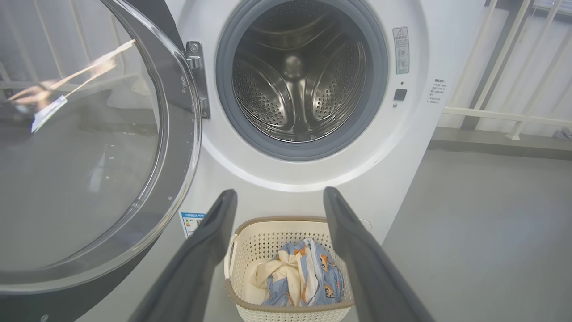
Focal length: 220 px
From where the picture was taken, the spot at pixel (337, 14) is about 0.356 metres away.
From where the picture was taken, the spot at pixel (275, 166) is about 0.503 metres away.
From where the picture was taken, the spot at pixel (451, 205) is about 0.833 metres away.
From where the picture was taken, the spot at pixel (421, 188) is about 0.920 metres away.
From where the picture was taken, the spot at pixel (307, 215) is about 0.557 metres away.
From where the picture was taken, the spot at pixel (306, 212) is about 0.552 metres away.
